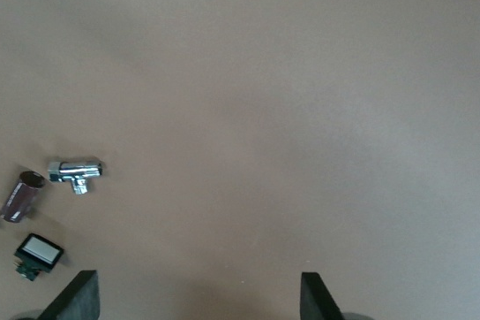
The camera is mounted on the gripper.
Input: Actual length of the dark cylinder, please. Round it.
Output: Roughly 7 centimeters at its longest.
Input: What's the camera depth reading for the dark cylinder? Round it.
Output: Depth: 40 centimeters.
Input: Distance of the chrome fitting from the lens? Round it.
Output: Estimated at 40 centimeters.
